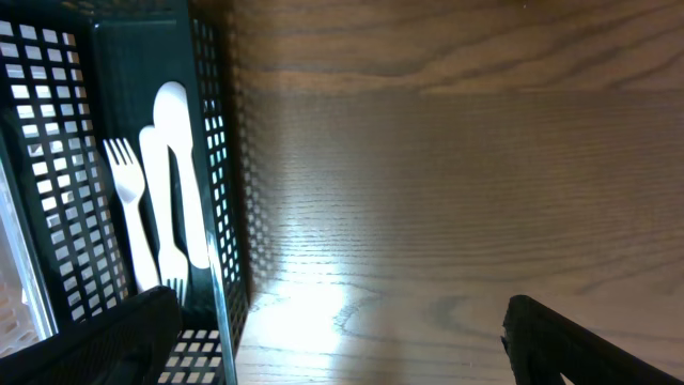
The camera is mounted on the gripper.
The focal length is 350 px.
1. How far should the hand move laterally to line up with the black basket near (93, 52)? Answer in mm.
Left 191 millimetres.
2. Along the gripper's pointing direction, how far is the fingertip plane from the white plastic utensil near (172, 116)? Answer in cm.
20.0 centimetres.
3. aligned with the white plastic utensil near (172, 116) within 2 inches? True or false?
False.
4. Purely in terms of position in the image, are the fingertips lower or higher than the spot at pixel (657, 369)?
Higher.
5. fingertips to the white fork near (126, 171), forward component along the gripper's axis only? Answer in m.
0.194 metres.
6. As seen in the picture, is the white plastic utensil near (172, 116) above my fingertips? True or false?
True.
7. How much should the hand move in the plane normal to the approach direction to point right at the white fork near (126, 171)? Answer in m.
Left 0.178 metres, down 0.033 metres.
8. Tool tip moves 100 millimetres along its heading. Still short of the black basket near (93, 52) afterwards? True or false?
True.
